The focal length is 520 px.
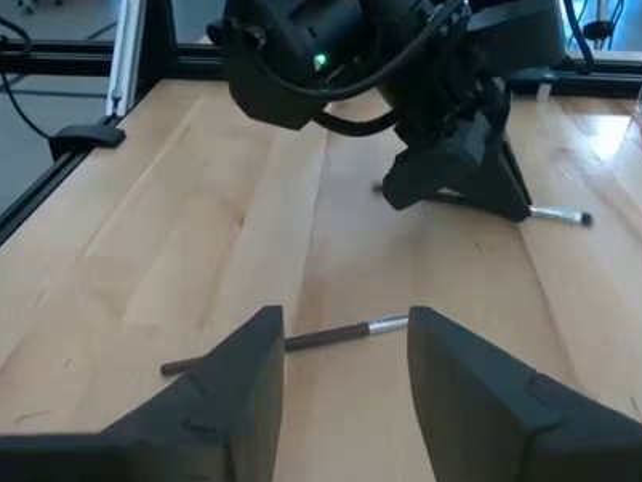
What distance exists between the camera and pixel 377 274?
1.021 feet

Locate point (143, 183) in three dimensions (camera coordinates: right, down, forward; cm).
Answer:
(-13.6, -4.4, 39.0)

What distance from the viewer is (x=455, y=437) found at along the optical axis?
82 millimetres

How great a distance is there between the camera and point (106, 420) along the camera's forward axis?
0.734 ft

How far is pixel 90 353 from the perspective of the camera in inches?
10.01

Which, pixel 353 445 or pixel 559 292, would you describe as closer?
pixel 353 445

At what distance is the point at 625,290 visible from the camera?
307 mm

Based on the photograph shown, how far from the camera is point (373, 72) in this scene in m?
0.288

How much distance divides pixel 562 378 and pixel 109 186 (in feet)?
1.063

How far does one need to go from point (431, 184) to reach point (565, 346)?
108mm

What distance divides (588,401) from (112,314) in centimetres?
25.6

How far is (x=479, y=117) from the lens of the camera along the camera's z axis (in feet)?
1.019

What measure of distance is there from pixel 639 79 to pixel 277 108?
0.461 meters

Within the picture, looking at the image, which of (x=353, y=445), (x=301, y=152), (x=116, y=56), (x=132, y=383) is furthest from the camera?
(x=116, y=56)

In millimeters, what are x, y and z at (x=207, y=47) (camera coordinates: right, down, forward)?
(-133, -226, 597)

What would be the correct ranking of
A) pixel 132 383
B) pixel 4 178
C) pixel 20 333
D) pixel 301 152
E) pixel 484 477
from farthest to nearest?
pixel 4 178
pixel 301 152
pixel 20 333
pixel 132 383
pixel 484 477

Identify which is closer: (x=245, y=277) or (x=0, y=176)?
(x=245, y=277)

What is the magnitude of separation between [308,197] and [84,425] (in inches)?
8.45

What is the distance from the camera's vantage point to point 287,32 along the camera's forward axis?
255 mm

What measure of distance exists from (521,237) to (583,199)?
8.1 centimetres

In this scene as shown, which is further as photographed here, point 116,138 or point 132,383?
point 116,138

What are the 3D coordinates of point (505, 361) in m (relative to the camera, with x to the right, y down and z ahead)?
(0.028, 0.019, 0.081)

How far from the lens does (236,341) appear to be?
0.084 meters
